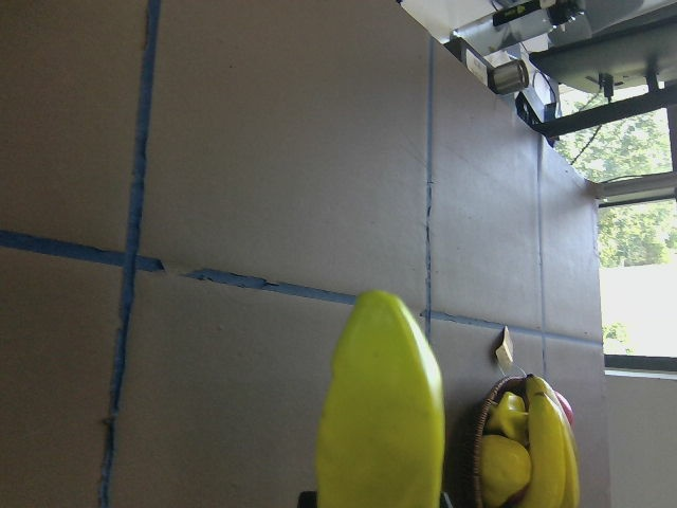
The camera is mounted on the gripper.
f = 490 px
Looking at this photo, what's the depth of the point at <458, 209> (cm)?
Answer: 72.8 centimetres
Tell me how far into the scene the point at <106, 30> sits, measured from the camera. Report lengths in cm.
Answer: 35.5 centimetres
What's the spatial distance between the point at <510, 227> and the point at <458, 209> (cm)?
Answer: 18.6 centimetres
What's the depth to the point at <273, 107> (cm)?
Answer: 47.0 centimetres
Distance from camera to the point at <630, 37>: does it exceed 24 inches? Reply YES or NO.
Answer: YES
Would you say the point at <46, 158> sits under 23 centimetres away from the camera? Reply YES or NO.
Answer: NO
